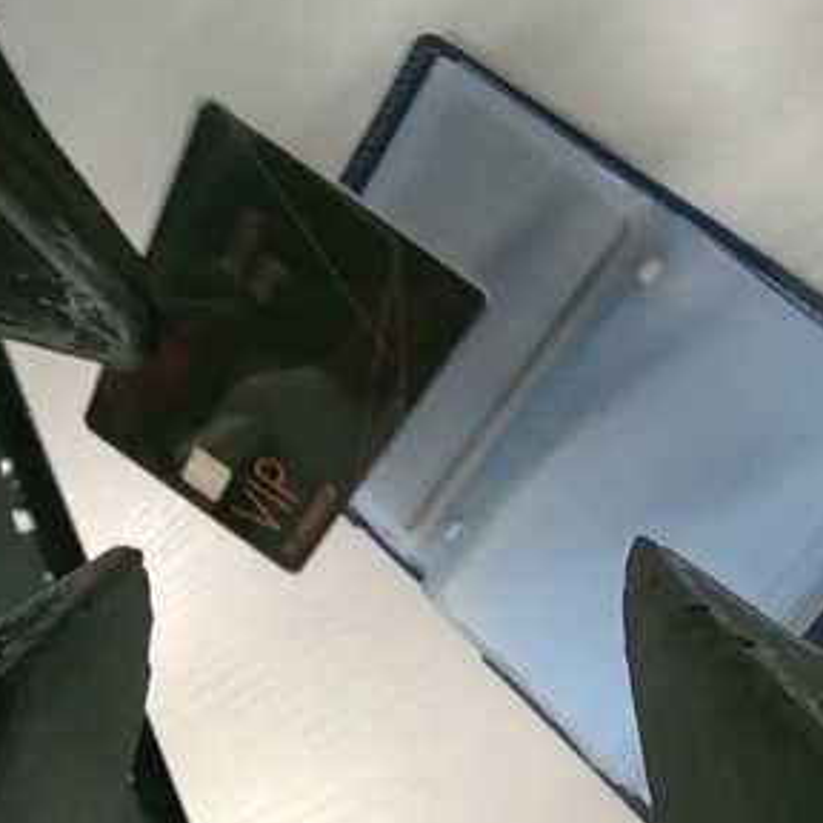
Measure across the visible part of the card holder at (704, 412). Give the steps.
Real span ≈ 10.1 cm
Edge pixels: (464, 630), (733, 236)
Apparent span = √((733 - 464)² + (630 - 236)²) = 477 px
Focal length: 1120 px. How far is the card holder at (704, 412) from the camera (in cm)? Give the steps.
Distance = focal length · real span / apparent span = 1120 · 10.1 / 477 = 23.7 cm
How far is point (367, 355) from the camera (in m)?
0.182
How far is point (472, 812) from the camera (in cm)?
25.0
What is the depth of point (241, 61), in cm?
29.8
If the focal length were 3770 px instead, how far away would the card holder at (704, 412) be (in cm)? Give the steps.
Distance = focal length · real span / apparent span = 3770 · 10.1 / 477 = 79.8 cm
